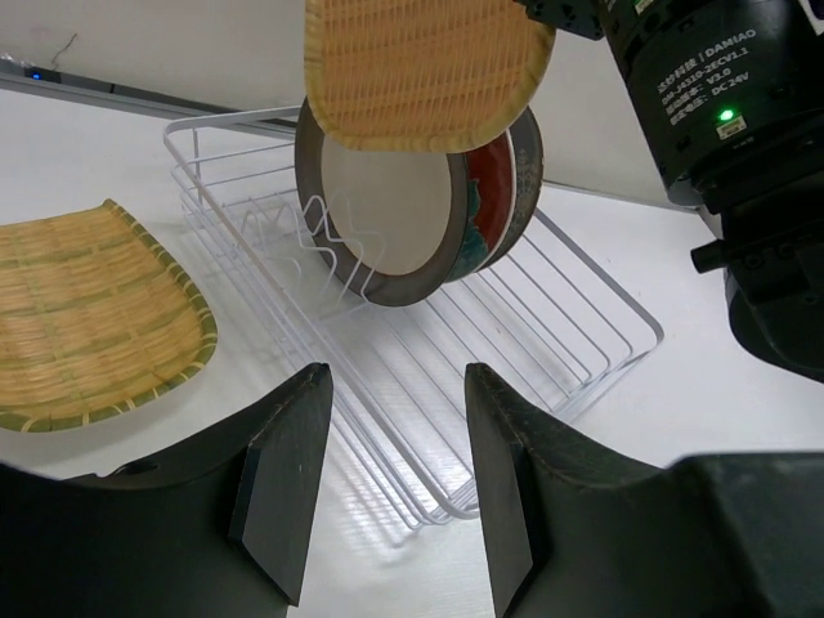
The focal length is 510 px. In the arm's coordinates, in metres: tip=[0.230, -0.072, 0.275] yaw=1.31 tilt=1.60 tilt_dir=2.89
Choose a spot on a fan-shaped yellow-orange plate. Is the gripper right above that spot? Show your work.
Fan-shaped yellow-orange plate: at (89, 316)
Spot straight below the gripper: (280, 584)
Offset right in the image ≈ -0.190 m
Offset up in the image ≈ 0.183 m
Image right, in the arm's axes = (cos(yaw), sin(yaw)) = (cos(1.31), sin(1.31)) = (0.258, 0.966)
Image up, in the arm's axes = (-sin(yaw), cos(yaw)) = (-0.966, 0.258)
Move = offset right * image right + offset up * image up = -0.190 * (0.258, 0.966) + 0.183 * (-0.966, 0.258) = (-0.226, -0.136) m
Goal = tip + move = (0.230, -0.072) + (-0.226, -0.136) = (0.004, -0.208) m
Length of the move = sqrt((-0.226)^2 + (-0.136)^2) = 0.264 m
Lined up (within 0.02 m)? 0.264 >= 0.02, so no
